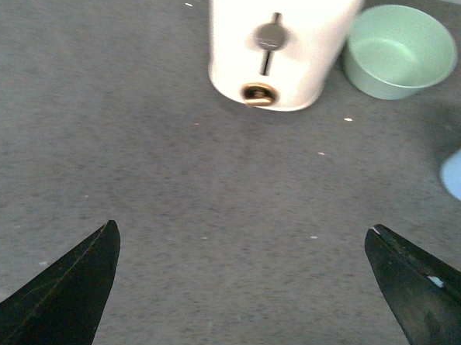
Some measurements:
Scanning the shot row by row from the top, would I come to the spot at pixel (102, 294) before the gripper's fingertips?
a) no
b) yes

a) no

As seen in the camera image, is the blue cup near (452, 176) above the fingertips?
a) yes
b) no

a) yes

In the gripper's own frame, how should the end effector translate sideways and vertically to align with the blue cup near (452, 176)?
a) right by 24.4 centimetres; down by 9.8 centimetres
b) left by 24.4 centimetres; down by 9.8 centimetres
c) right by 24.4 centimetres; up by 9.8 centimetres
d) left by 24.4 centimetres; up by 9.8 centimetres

a) right by 24.4 centimetres; down by 9.8 centimetres

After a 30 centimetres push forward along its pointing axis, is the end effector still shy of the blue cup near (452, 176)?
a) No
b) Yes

a) No

